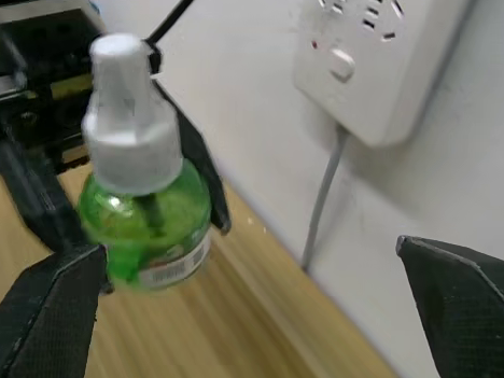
Q1. If the bottle seen at [145, 205] were slid sideways to the nearer side edge of the photo, which edge would it reach, left or right?
A1. left

Q2. Trimming the image from the top edge downward, which of the white cap seen at [128, 123] or the bottle seen at [145, 205] stays visible longer?
A2. the bottle

Q3. Which way must the camera pan, left or right, for the white cap seen at [128, 123] to leave the frame without ever passing the middle?
A3. right

